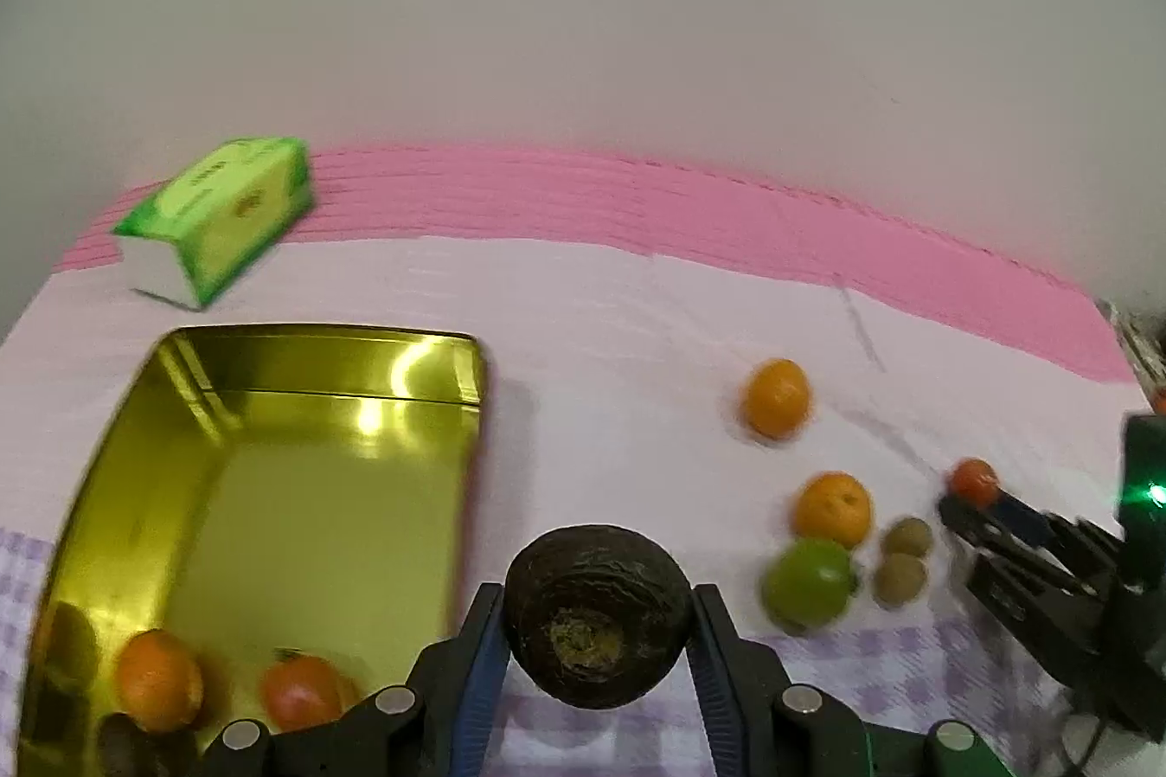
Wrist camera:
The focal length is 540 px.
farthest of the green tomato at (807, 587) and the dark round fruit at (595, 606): green tomato
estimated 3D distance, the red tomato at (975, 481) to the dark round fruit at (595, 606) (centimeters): 25.0
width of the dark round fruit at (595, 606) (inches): 1.5
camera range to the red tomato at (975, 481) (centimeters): 24.3
